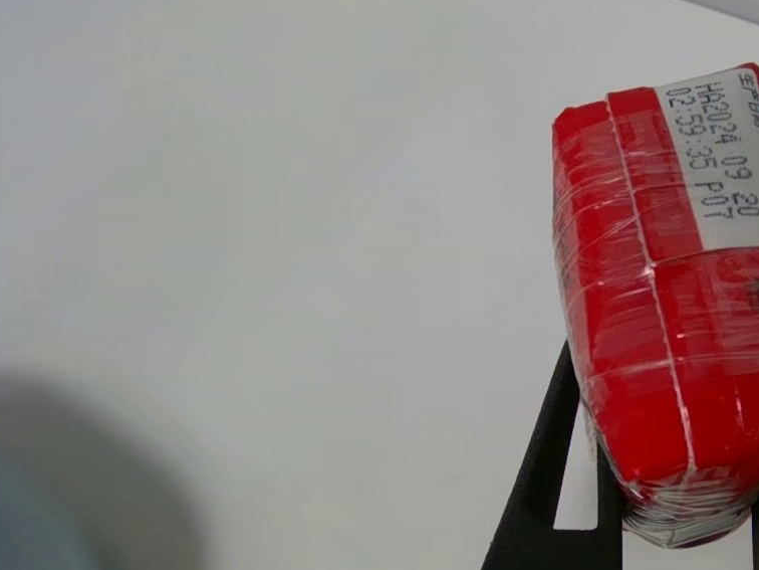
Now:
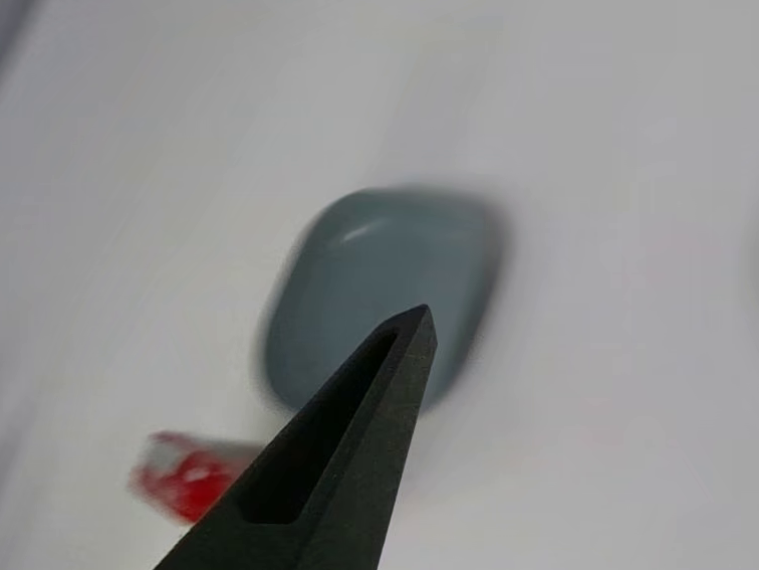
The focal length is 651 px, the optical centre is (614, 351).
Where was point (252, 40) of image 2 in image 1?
out of view
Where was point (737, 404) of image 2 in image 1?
out of view
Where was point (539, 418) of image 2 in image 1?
out of view
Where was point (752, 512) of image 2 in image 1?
out of view
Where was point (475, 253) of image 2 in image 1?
[69, 547]
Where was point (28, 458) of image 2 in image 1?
out of view
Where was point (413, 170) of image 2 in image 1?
[25, 314]
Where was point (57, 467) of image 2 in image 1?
out of view
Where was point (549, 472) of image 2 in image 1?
out of view
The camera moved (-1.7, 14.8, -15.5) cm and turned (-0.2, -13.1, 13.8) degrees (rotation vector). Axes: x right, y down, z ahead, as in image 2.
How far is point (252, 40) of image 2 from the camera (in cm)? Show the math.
Same point in image 1: out of view, so can't triangulate
Depth by eye ≈ 54.8 cm
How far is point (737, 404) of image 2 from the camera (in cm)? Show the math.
Same point in image 1: out of view, so can't triangulate
Depth by eye ≈ 29.6 cm
